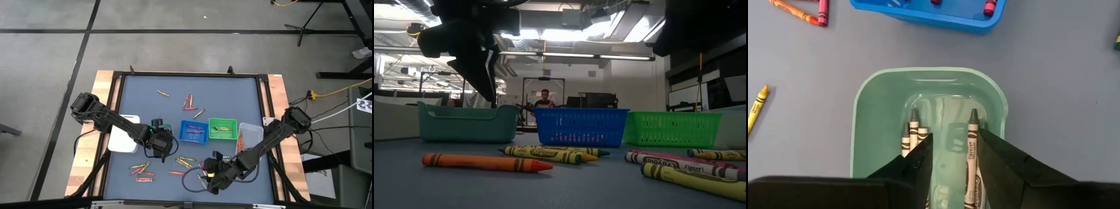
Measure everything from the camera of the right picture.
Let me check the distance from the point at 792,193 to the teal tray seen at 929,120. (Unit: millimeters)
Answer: Around 151 mm
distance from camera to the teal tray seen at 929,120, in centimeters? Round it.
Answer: Around 18 cm
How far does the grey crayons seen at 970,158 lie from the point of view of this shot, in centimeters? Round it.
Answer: Around 17 cm
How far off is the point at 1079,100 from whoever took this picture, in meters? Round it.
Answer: Around 0.15 m
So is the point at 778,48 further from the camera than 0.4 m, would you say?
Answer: No
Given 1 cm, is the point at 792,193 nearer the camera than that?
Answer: No
